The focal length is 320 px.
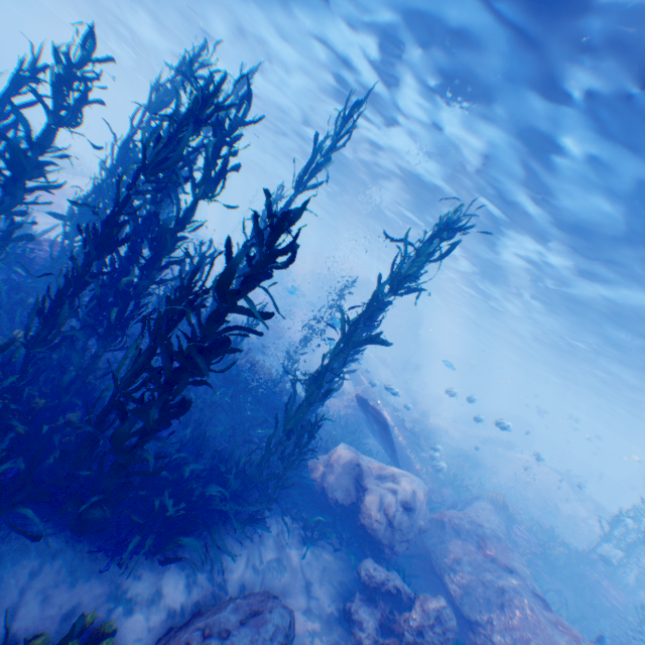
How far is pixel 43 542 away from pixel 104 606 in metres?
1.18

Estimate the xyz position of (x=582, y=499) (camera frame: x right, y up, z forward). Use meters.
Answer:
(21.46, -14.63, 26.67)

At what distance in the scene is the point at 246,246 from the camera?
3.99m

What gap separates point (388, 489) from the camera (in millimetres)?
8367

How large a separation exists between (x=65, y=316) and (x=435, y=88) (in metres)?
12.7

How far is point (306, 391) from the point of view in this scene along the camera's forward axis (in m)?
6.92

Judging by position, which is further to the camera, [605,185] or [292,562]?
[605,185]

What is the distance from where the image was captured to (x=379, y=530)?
7.89 m

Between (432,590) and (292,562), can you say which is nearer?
(292,562)

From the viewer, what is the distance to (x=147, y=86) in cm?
3875

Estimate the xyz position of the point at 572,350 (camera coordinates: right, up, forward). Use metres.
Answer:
(21.34, -2.36, 27.48)

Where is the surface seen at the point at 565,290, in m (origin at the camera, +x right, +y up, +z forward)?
(13.93, 1.82, 18.45)

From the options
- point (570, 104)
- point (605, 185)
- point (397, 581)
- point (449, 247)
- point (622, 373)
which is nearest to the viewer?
point (449, 247)

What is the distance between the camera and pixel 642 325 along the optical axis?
16547 mm

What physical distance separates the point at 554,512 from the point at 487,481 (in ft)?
18.2

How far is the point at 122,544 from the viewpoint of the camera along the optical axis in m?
4.68

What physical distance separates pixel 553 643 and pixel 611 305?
53.0 ft

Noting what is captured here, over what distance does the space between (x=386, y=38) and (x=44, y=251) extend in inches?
470

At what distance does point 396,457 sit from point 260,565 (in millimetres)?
7283

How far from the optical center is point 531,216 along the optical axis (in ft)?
46.4

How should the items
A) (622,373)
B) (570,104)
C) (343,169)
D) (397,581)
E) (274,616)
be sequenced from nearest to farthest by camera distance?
1. (274,616)
2. (397,581)
3. (570,104)
4. (343,169)
5. (622,373)

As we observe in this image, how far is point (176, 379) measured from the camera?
4.39 meters

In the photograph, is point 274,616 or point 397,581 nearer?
point 274,616
